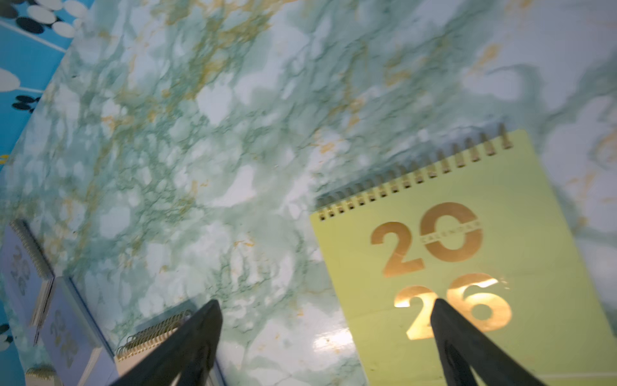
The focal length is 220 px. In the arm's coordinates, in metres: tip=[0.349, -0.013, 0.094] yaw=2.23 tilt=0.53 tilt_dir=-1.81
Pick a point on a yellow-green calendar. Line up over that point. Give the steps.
Yellow-green calendar: pixel (459, 232)
Going straight down, the gripper lands at: (354, 256)
Error right in the picture ≈ 0.068 m
Error up in the picture ≈ 0.024 m
Picture right, in the arm's axes = (cos(yaw), sin(yaw)) = (cos(2.23), sin(2.23)) = (-0.612, 0.790)
Picture up, in the arm's axes = (-sin(yaw), cos(yaw)) = (-0.790, -0.612)
Move = error right × picture right + error up × picture up = 0.068 × (-0.612, 0.790) + 0.024 × (-0.790, -0.612) = (-0.061, 0.039) m
Target = tip + move = (0.349, -0.013) + (-0.061, 0.039) = (0.288, 0.026) m
Distance to move = √((-0.061)² + 0.039²) = 0.072 m
Lined up to begin with (within 0.02 m)? 0.072 ≥ 0.02, so no
